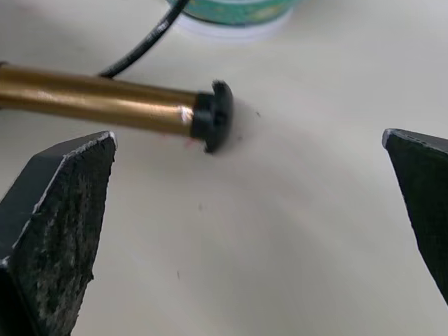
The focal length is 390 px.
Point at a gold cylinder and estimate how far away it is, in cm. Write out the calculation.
Pixel: (109, 101)
Edge pixels: (89, 119), (95, 77)
Size in the image = sqrt((95 - 89)**2 + (119 - 77)**2) = 42 px
Physical size ~ 2.8 cm
Distance = focal length * physical size / size in the image = 390 * 2.8 / 42 = 26.0 cm
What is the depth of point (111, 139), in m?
0.099
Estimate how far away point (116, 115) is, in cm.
24.1
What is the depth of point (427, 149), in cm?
8.2
